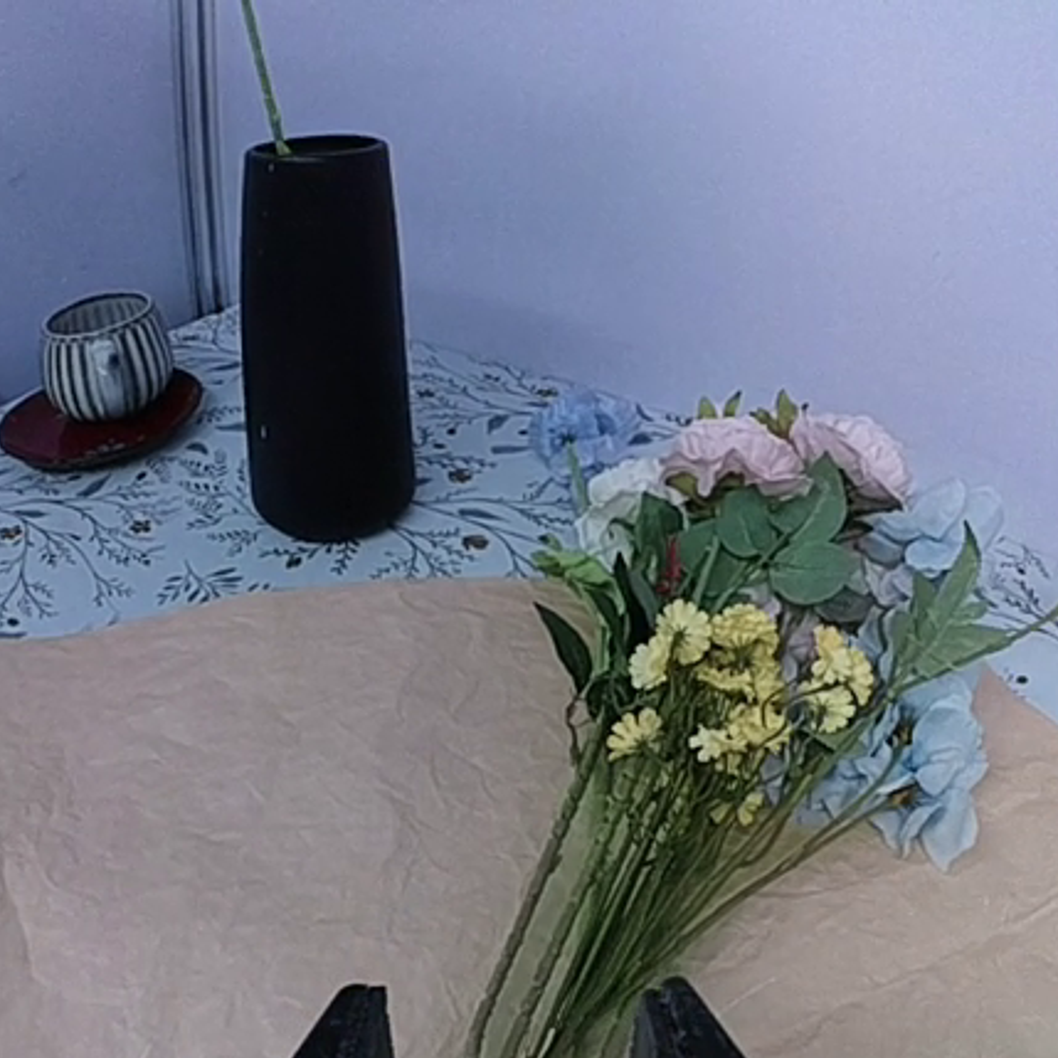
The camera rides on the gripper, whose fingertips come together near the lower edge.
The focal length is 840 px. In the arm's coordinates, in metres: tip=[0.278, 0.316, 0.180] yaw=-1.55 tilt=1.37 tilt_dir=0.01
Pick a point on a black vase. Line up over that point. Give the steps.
Black vase: at (331, 455)
Where the gripper would land: below the image
Offset right in the image: about -0.084 m
Offset up in the image: about 0.346 m
Image right, in the arm's axes = (cos(yaw), sin(yaw)) = (cos(-1.55), sin(-1.55)) = (0.021, -1.000)
Image up, in the arm's axes = (-sin(yaw), cos(yaw)) = (1.000, 0.021)
Move = offset right * image right + offset up * image up = -0.084 * (0.021, -1.000) + 0.346 * (1.000, 0.021) = (0.344, 0.091) m
Target = tip + move = (0.278, 0.316) + (0.344, 0.091) = (0.622, 0.407) m
Distance to move = sqrt(0.344^2 + 0.091^2) = 0.356 m
Already lined up (within 0.02 m)? 0.356 >= 0.02, so no
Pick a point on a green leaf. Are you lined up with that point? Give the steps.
Green leaf: at (807, 573)
Where the gripper would land: below the image
Offset right in the image: about 0.138 m
Offset up in the image: about 0.240 m
Image right, in the arm's axes = (cos(yaw), sin(yaw)) = (cos(-1.55), sin(-1.55)) = (0.021, -1.000)
Image up, in the arm's axes = (-sin(yaw), cos(yaw)) = (1.000, 0.021)
Move = offset right * image right + offset up * image up = 0.138 * (0.021, -1.000) + 0.240 * (1.000, 0.021) = (0.243, -0.133) m
Target = tip + move = (0.278, 0.316) + (0.243, -0.133) = (0.521, 0.183) m
Distance to move = sqrt(0.243^2 + (-0.133)^2) = 0.277 m
Lined up (within 0.02 m)? 0.277 >= 0.02, so no
